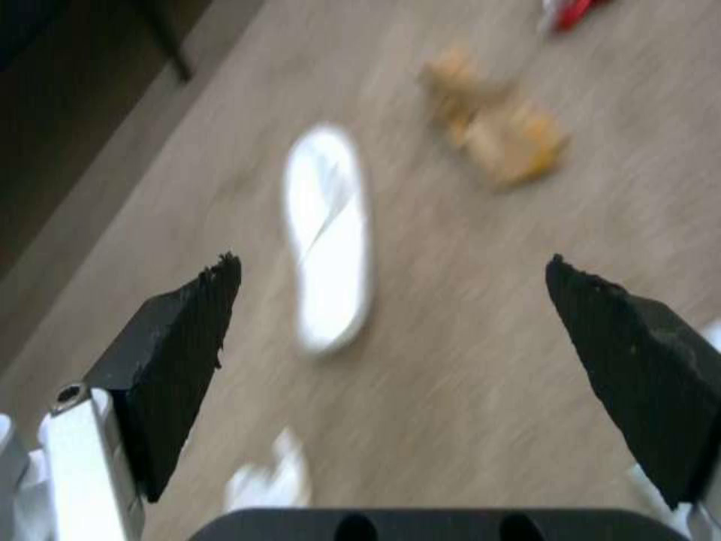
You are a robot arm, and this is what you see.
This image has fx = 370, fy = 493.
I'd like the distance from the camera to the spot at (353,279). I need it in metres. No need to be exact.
0.42m
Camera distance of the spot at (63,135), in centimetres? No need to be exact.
68cm
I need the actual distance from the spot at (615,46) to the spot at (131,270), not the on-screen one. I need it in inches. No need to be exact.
29in
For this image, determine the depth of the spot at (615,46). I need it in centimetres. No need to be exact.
51cm
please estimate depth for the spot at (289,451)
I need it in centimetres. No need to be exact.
38cm
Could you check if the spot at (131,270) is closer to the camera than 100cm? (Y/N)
Y
